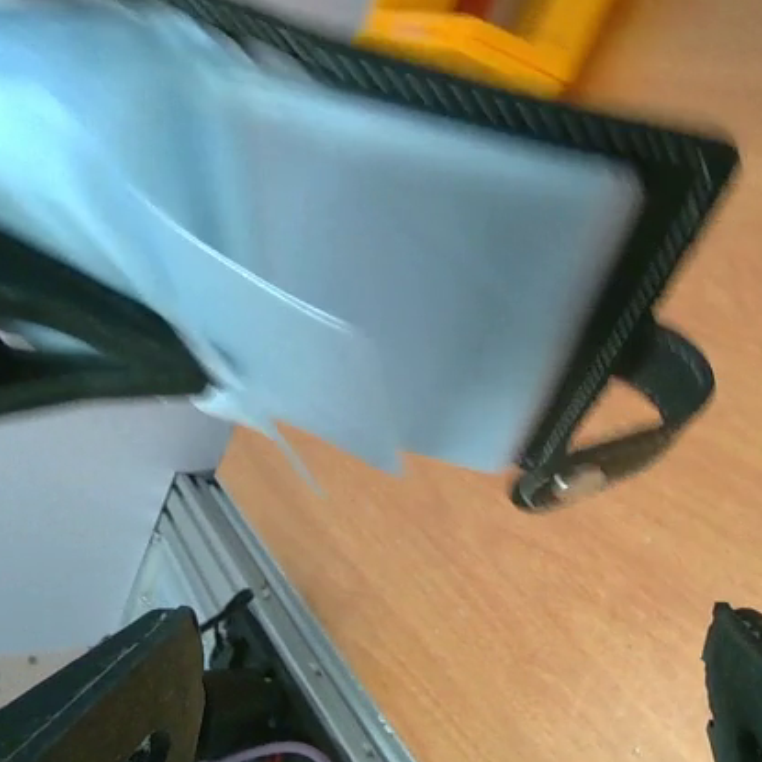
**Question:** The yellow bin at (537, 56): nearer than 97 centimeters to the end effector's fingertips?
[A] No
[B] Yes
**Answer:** B

